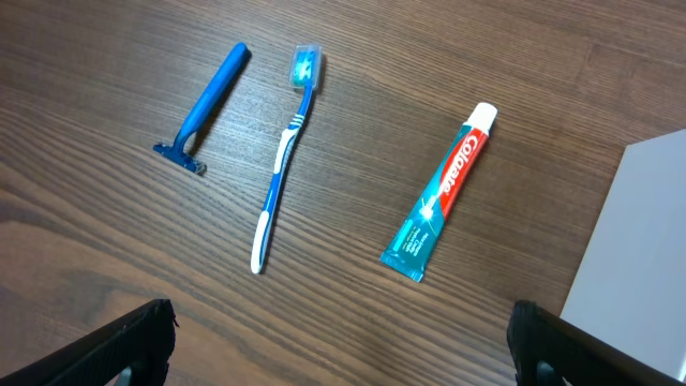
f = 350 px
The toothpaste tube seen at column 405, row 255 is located 18 centimetres from the end effector's fingertips.
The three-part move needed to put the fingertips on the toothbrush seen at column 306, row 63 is 3 centimetres to the left, 4 centimetres up and 22 centimetres forward.
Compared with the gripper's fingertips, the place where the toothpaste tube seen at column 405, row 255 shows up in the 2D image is higher.
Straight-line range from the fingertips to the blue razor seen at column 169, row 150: 24 centimetres.
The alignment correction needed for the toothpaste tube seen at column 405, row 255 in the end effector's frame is 5 centimetres to the right and 9 centimetres down.
